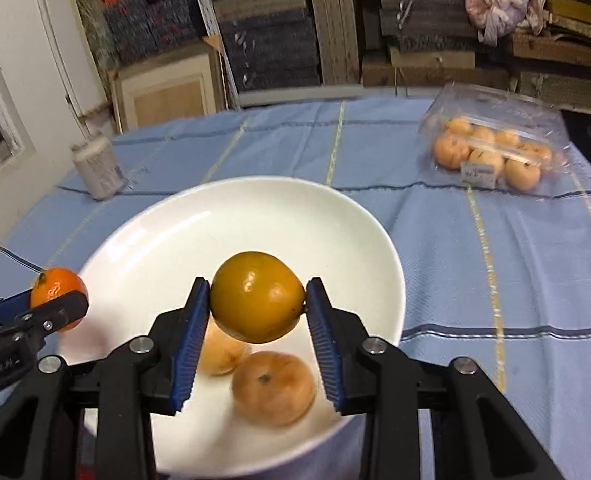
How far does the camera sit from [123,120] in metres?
1.316

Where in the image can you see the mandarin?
(57, 289)

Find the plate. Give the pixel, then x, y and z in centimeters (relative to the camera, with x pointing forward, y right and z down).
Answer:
(240, 216), at (29.4, -5.2, -2.3)

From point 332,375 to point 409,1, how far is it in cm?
126.5

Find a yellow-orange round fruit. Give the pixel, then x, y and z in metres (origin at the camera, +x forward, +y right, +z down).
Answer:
(257, 296), at (0.109, -0.013, 0.020)

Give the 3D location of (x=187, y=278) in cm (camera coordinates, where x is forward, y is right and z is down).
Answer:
(25.7, -9.2, 3.5)

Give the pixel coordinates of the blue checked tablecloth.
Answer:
(539, 281)

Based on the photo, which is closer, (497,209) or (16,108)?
(497,209)

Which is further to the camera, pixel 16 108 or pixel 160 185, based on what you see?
pixel 16 108

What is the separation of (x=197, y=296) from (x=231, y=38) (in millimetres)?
1341

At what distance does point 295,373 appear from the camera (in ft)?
0.499

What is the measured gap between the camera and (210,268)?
0.858 feet

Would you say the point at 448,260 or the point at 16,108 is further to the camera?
the point at 16,108

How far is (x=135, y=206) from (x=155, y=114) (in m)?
1.127

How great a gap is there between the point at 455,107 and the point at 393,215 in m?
0.155

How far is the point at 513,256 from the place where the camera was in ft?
0.723

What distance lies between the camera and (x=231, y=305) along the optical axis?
0.109 metres

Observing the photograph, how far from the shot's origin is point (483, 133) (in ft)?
0.974

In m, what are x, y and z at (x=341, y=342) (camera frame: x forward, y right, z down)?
(0.085, 0.014, 0.029)

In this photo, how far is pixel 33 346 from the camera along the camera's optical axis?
10.5 cm

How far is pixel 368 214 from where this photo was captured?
234 mm
